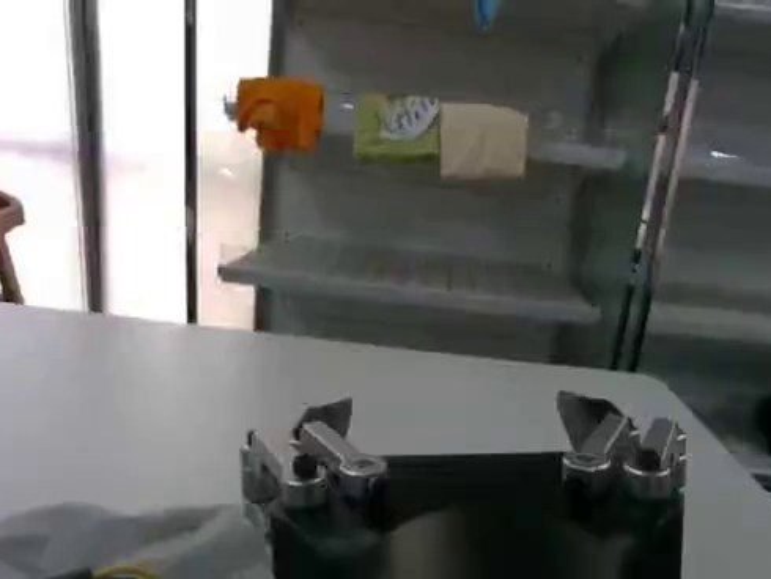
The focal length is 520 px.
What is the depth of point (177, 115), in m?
1.70
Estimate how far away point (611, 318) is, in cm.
120.0
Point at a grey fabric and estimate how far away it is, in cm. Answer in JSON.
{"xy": [194, 543], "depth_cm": 32.6}
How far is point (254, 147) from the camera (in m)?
1.69
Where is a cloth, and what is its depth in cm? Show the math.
Position in the image: (483, 129)
Opposite edges: (441, 141), (526, 141)
Size in the image = 526 − 441 = 85 px
Actual size ≈ 18.6 cm
Distance = focal length × actual size ÷ size in the image = 520 × 18.6 ÷ 85 = 113.8 cm
